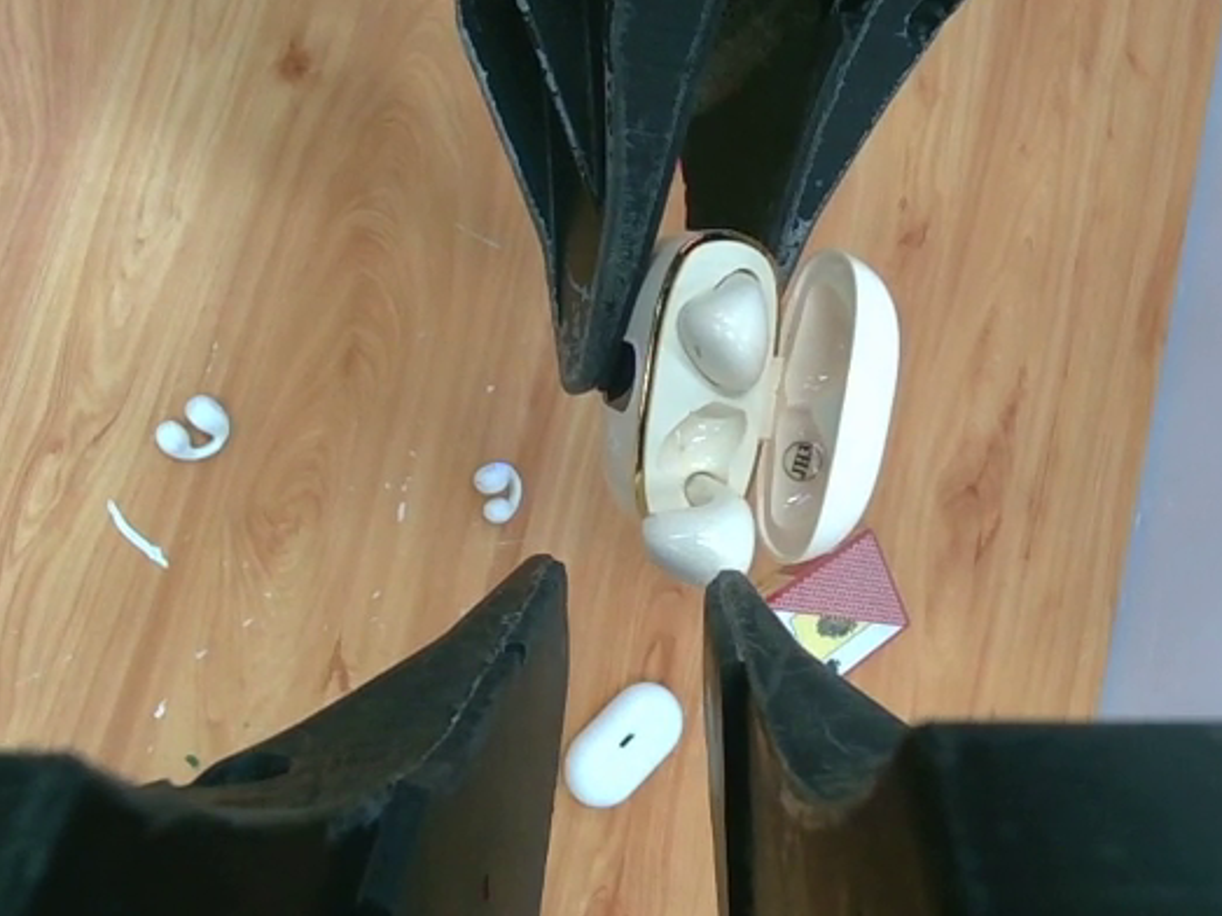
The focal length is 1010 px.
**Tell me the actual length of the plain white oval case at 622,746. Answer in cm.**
6.9 cm

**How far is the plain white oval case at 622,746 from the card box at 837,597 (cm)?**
14.6 cm

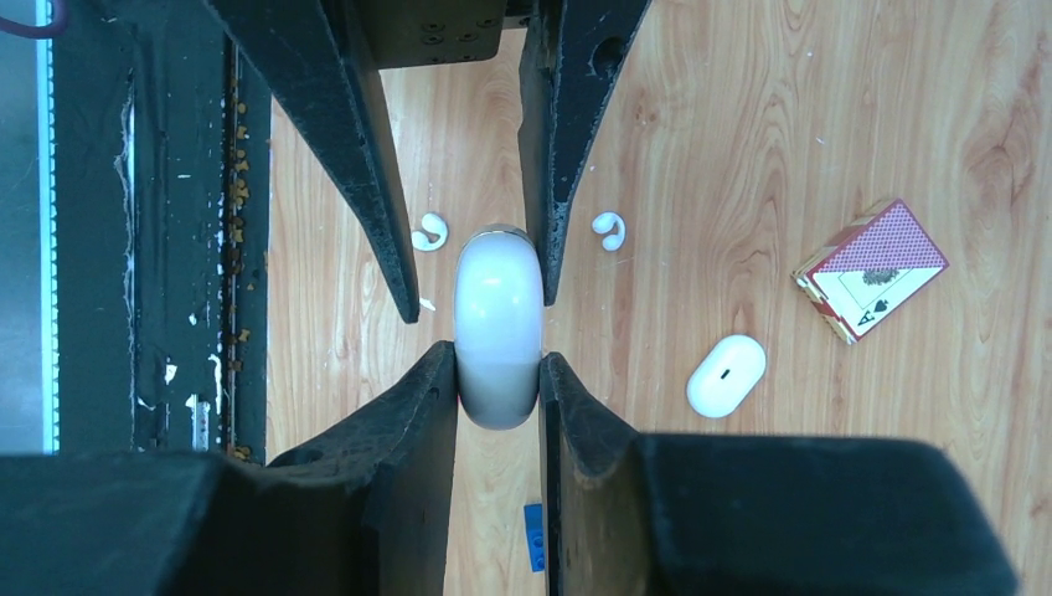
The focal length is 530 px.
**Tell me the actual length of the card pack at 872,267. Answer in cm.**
9.5 cm

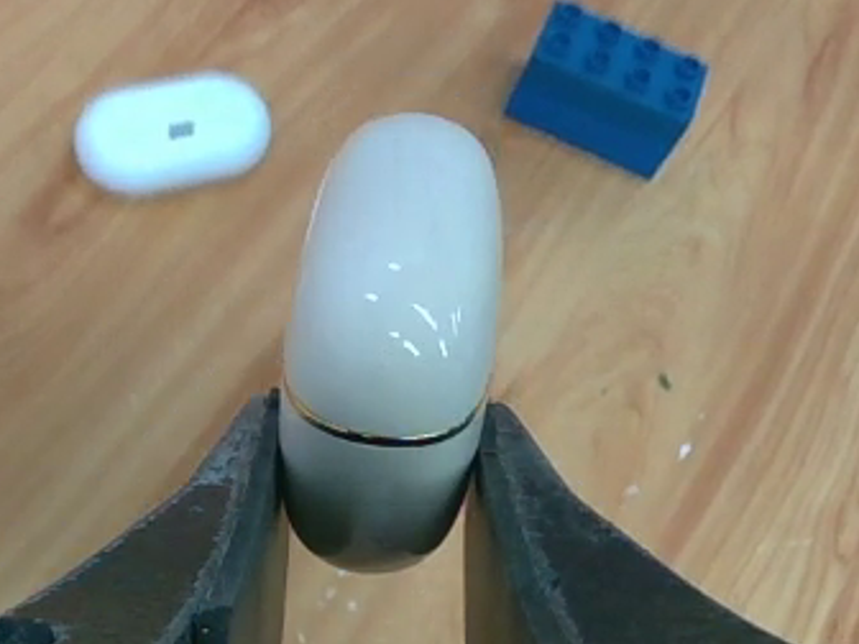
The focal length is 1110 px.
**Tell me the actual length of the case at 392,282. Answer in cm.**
5.4 cm

